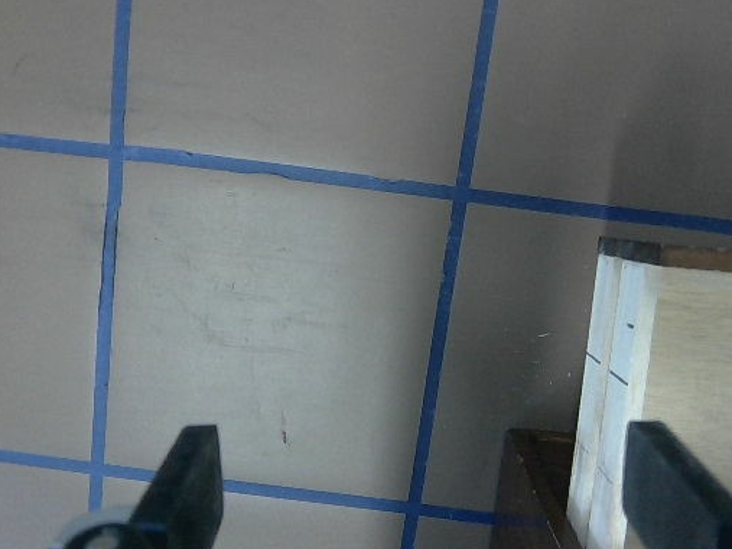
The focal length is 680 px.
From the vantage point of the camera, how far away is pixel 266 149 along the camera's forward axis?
1.506 feet

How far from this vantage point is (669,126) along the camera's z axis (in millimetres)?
449

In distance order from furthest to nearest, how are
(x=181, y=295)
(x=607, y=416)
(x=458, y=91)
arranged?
(x=181, y=295), (x=458, y=91), (x=607, y=416)

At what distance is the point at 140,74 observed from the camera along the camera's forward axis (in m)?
0.453

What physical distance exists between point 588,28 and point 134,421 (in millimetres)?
418

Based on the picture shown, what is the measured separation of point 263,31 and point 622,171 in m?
0.259

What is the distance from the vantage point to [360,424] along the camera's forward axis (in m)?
0.492

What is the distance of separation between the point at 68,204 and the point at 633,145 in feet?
1.275

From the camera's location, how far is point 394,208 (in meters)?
0.464

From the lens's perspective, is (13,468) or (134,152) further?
(13,468)

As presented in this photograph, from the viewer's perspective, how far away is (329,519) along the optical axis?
0.506 meters

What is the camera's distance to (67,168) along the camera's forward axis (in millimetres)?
465

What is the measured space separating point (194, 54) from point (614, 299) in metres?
0.309

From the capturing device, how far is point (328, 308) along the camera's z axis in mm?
477

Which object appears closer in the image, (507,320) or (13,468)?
(507,320)

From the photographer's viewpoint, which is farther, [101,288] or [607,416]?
[101,288]

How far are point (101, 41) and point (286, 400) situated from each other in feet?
0.908

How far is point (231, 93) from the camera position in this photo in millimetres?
453

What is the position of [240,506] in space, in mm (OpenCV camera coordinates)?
(-94, 173, 506)

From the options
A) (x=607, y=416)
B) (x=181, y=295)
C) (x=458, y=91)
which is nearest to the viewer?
(x=607, y=416)

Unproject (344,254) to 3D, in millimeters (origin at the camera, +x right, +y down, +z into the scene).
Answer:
(-15, -14, 470)

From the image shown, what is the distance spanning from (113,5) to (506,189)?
0.949ft

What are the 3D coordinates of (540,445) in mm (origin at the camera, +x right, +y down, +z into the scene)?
(120, 118, 464)
